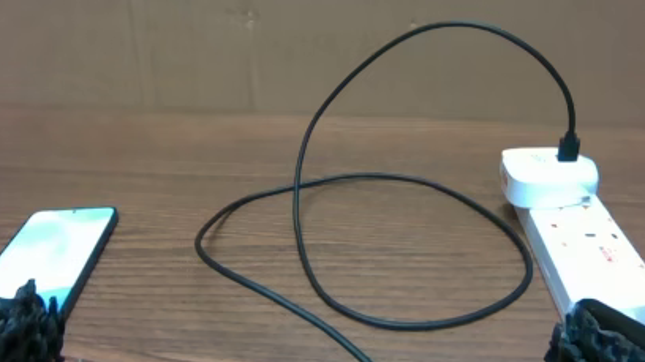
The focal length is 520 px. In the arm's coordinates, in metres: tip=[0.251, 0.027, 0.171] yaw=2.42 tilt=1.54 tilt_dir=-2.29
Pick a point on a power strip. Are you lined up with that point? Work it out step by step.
Power strip: at (593, 264)
Spot straight below the gripper: below the image
Gap right in the image ≈ 0.177 m
Gap up in the image ≈ 0.198 m
Image right, in the arm's axes = (cos(yaw), sin(yaw)) = (cos(2.42), sin(2.42)) = (-0.751, 0.661)
Image up, in the arm's axes = (-sin(yaw), cos(yaw)) = (-0.661, -0.751)
Move = gap right × image right + gap up × image up = 0.177 × (-0.751, 0.661) + 0.198 × (-0.661, -0.751) = (-0.264, -0.032) m
New position = tip + move = (0.251, 0.027) + (-0.264, -0.032) = (-0.013, -0.005) m
Distance to move = √((-0.264)² + (-0.032)²) = 0.266 m
Lined up (within 0.02 m)? 0.266 ≥ 0.02, so no
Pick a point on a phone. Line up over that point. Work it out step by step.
Phone: at (51, 250)
Spot straight below the gripper: below the image
Gap right in the image ≈ -0.213 m
Gap up in the image ≈ 0.244 m
Image right, in the arm's axes = (cos(yaw), sin(yaw)) = (cos(2.42), sin(2.42)) = (-0.751, 0.661)
Image up, in the arm's axes = (-sin(yaw), cos(yaw)) = (-0.661, -0.751)
Move = gap right × image right + gap up × image up = -0.213 × (-0.751, 0.661) + 0.244 × (-0.661, -0.751) = (-0.001, -0.324) m
New position = tip + move = (0.251, 0.027) + (-0.001, -0.324) = (0.250, -0.297) m
Distance to move = √((-0.001)² + (-0.324)²) = 0.324 m
Already lined up (within 0.02 m)? 0.324 ≥ 0.02, so no
